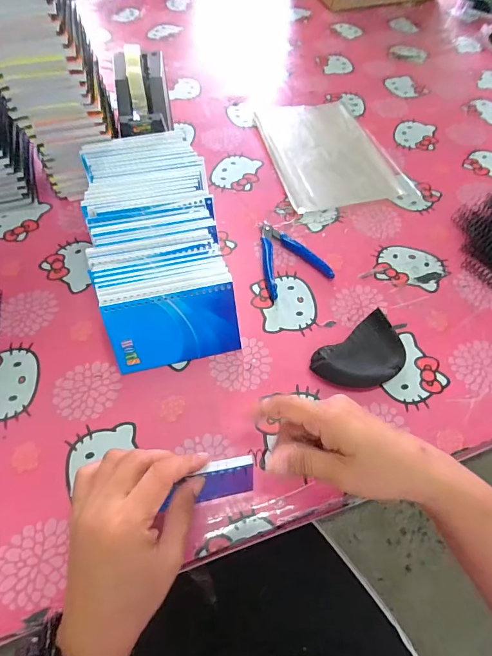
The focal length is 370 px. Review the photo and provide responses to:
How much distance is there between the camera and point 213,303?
37.6 cm

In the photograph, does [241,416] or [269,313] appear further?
[269,313]

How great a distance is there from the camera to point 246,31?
2.727ft

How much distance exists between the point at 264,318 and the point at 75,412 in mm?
226

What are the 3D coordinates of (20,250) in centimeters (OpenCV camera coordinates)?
(-29.7, -10.1, 48.2)

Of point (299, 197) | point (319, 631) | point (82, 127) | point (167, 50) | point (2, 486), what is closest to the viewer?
point (2, 486)

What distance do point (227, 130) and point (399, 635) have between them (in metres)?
0.725

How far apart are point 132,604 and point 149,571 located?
18mm

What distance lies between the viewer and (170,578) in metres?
0.229

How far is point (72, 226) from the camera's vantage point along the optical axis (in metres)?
0.496

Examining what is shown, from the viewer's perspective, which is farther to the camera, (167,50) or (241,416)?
(167,50)

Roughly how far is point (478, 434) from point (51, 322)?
1.558 ft

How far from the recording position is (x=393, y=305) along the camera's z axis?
44.1 cm

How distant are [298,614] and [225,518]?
20.0 cm

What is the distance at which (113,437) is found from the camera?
1.174 feet

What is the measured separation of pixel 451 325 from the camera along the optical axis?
431mm

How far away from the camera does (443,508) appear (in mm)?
238

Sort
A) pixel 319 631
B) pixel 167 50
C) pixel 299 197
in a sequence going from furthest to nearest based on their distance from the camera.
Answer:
pixel 167 50
pixel 299 197
pixel 319 631

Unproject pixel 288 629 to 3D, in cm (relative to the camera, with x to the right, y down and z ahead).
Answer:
(4.8, 34.0, 41.4)

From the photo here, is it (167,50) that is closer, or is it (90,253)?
(90,253)

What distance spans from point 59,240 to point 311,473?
1.406ft

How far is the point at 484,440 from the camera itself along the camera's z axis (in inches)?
14.25

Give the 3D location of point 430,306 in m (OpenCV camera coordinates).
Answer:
(0.223, -0.026, 0.444)
